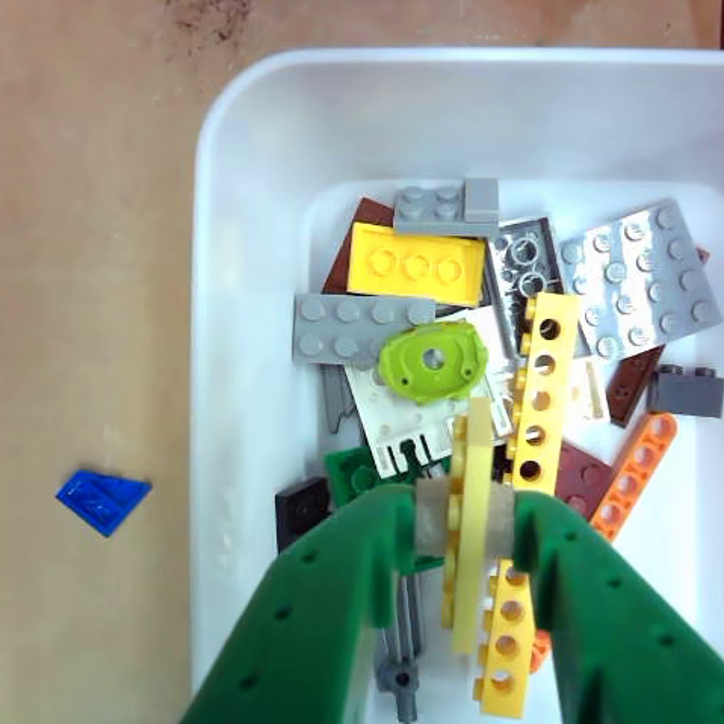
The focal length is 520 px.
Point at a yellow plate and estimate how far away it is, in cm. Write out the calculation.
Pixel: (414, 266)
Edge pixels: (348, 256), (483, 272)
Apparent span = √((483 − 348)² + (272 − 256)²) = 136 px
Real span ≈ 5.4 cm
Distance = focal length × real span ÷ apparent span = 520 × 5.4 ÷ 136 = 20.6 cm
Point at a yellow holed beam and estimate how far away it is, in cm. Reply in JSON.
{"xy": [541, 408], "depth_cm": 19.8}
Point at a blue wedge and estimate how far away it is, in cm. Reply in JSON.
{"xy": [105, 501], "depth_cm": 23.8}
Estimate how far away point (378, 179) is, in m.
0.218
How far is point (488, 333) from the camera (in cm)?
20.6
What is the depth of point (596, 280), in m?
0.207
